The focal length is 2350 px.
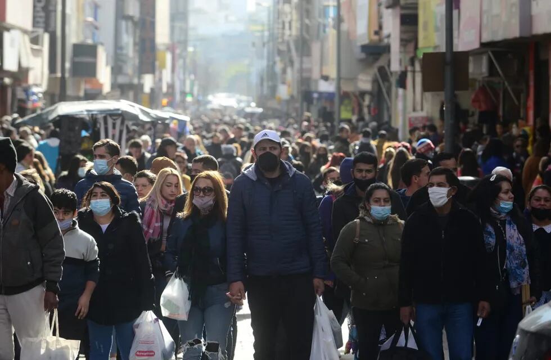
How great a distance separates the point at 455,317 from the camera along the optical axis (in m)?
15.4

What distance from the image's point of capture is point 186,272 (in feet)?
53.3

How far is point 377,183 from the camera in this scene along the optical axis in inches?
651

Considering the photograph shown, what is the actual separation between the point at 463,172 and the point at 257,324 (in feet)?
37.1

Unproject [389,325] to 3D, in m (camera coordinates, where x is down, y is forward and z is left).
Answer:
(1.01, 16.31, -0.79)

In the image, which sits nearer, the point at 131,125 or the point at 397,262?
the point at 397,262

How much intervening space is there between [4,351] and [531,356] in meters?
4.70

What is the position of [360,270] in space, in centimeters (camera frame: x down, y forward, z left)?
(62, 1612, -58)

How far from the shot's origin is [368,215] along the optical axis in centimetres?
1622

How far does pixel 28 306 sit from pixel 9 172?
816 mm

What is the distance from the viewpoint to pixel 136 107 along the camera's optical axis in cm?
3897

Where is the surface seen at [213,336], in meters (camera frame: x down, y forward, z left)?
(1.07, 16.03, 0.42)

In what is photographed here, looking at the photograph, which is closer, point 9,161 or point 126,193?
point 9,161

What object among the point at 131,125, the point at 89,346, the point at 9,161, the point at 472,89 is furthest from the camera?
the point at 472,89

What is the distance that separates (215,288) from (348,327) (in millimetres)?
3166

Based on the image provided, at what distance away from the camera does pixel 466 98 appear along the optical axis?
6162cm

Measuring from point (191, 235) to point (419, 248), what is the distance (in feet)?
5.81

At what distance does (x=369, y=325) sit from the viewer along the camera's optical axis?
16.3 meters

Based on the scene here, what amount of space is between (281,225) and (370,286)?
1.07 m

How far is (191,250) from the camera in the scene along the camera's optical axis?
16.3 meters

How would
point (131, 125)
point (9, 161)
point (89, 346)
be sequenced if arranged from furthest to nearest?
point (131, 125)
point (89, 346)
point (9, 161)

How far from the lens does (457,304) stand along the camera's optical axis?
15.3 meters

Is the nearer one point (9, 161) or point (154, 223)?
point (9, 161)
